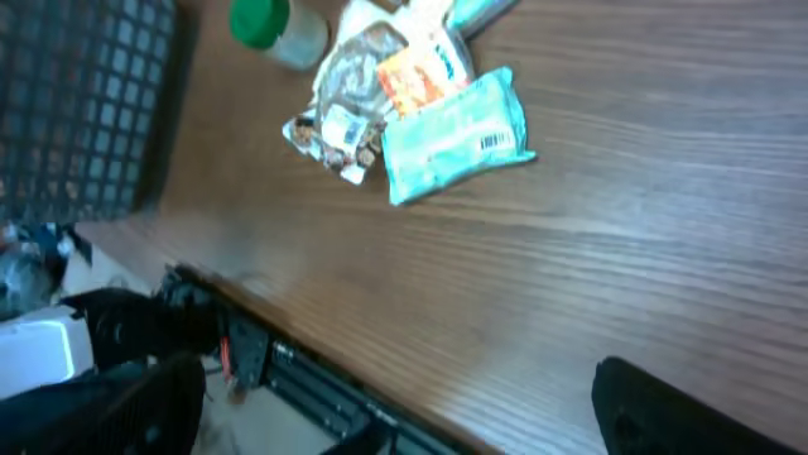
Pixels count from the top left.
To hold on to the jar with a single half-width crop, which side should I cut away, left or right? right
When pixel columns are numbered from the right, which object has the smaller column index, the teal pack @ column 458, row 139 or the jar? the teal pack
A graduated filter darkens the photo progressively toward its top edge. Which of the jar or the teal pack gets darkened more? the jar
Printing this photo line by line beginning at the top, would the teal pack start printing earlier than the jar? no
